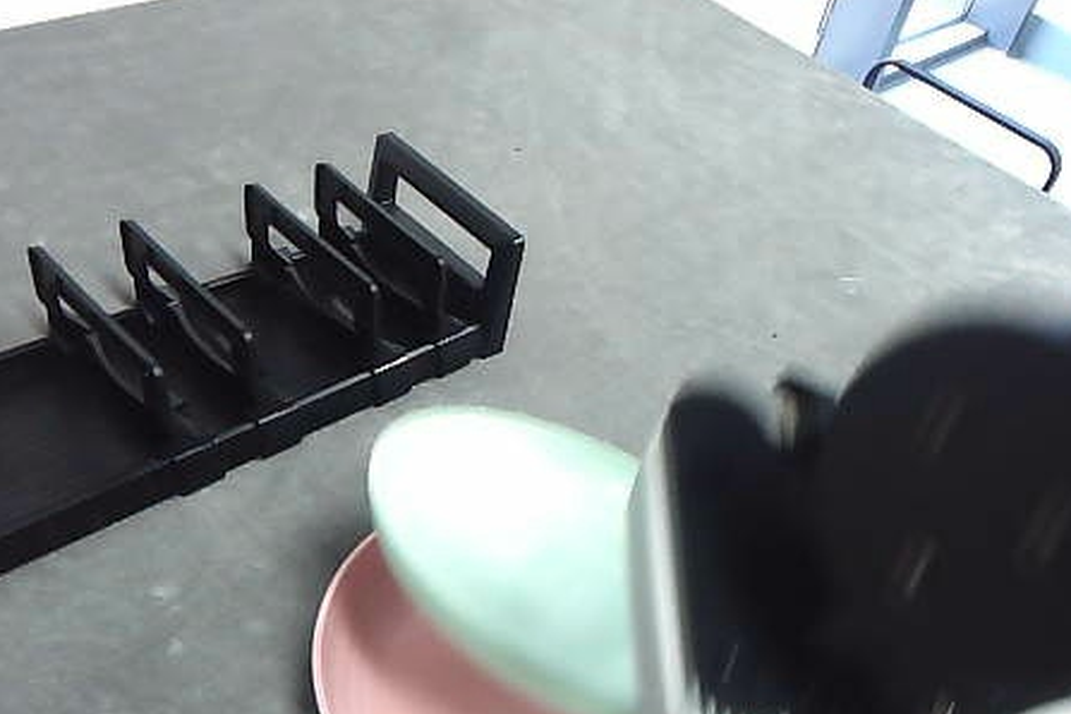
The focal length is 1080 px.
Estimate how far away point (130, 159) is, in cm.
70.4
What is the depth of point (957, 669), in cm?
19.8
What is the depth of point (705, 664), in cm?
22.5
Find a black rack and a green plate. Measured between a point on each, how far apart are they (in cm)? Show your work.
Black rack: at (25, 449), depth: about 51.9 cm
Green plate: at (497, 504), depth: about 41.9 cm
Gap across the image: about 23.0 cm
Depth gap = 51.9 - 41.9 = 10.0 cm
Total distance = sqrt(gap across the image^2 + depth gap^2) = sqrt(23.0^2 + 10.0^2) = 25.1 cm
